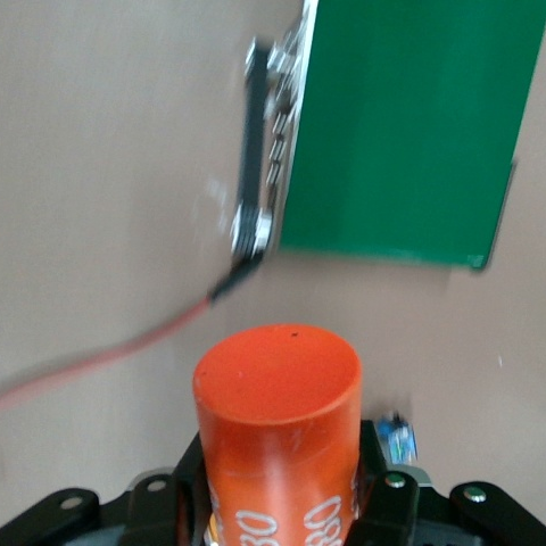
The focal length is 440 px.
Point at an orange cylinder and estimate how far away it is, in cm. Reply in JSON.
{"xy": [279, 387], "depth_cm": 11.6}
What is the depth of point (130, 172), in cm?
29.1
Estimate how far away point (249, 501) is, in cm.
11.5
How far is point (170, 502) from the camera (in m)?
0.11
